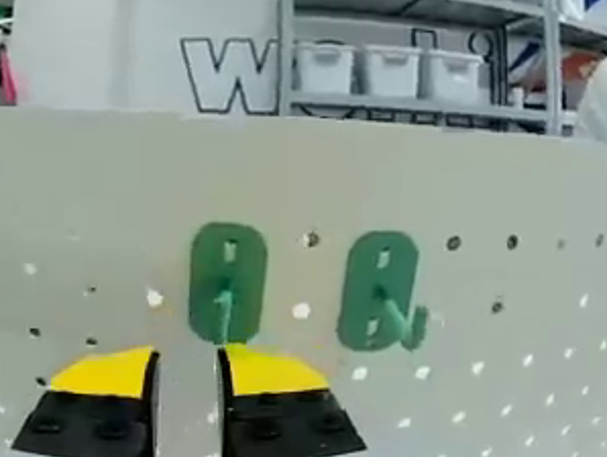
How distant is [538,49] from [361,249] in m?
3.049

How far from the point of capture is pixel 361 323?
152 mm

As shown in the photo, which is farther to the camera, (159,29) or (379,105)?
(159,29)

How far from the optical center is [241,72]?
7.835 ft

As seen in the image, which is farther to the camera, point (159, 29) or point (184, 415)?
point (159, 29)

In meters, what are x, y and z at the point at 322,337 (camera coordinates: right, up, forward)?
(0.008, -0.039, 0.152)

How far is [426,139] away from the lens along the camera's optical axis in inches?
5.43

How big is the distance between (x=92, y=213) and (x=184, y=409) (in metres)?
0.085

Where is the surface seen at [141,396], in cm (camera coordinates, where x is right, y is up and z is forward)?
(-2.9, -3.4, 7.6)

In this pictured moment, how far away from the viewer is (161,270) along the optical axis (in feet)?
0.465

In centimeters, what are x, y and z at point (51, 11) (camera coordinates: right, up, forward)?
(-141.9, 124.3, 194.1)

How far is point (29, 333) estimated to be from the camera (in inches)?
5.73

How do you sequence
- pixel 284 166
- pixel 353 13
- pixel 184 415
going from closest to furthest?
pixel 284 166 < pixel 184 415 < pixel 353 13

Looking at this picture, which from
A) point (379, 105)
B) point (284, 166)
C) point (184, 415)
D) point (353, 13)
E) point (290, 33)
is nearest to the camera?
point (284, 166)

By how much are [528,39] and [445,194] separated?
3.117 meters

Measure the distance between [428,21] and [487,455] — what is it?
8.845 ft

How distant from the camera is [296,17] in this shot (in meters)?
2.318

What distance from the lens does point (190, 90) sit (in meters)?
2.375

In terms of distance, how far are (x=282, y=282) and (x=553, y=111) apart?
2362 millimetres

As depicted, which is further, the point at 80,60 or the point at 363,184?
the point at 80,60

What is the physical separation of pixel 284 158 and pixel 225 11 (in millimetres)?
2539

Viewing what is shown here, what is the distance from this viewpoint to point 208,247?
0.141 metres

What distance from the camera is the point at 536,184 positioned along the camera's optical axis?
0.146 metres
